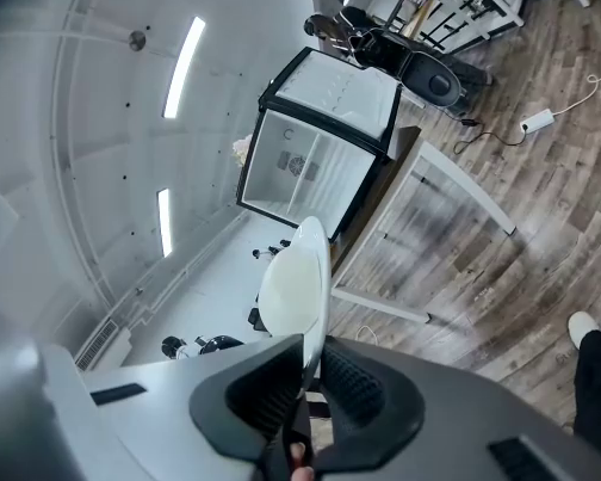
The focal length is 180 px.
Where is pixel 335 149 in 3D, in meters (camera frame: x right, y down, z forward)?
(0.156, -0.421, 0.780)

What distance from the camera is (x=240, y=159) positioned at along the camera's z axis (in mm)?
719

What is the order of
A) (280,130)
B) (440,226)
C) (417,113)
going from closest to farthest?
(280,130) → (440,226) → (417,113)

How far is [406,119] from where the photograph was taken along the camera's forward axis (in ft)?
7.441

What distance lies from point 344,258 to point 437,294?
75.1 cm

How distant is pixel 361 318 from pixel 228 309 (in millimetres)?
3014

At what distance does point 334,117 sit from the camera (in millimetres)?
519

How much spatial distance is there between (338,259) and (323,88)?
0.660m

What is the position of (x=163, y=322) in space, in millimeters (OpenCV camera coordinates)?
(-2819, 1624, 3043)

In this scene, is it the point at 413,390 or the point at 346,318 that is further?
the point at 346,318

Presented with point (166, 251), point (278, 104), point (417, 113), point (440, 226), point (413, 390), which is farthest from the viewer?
point (166, 251)

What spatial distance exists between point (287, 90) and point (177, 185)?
4.079 metres

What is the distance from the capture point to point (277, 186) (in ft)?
3.002

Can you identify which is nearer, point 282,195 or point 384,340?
point 282,195

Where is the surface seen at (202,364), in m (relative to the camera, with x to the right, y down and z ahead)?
(-0.045, 0.054, 0.065)

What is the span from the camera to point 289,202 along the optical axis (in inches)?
35.37

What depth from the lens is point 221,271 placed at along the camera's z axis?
4.131m

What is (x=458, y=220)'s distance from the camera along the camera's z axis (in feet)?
3.134

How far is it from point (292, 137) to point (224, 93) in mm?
4199

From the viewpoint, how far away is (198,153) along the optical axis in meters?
3.689

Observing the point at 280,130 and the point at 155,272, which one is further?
the point at 155,272

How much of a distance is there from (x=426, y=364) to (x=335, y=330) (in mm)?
2292

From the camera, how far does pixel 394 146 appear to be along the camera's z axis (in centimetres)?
55.8
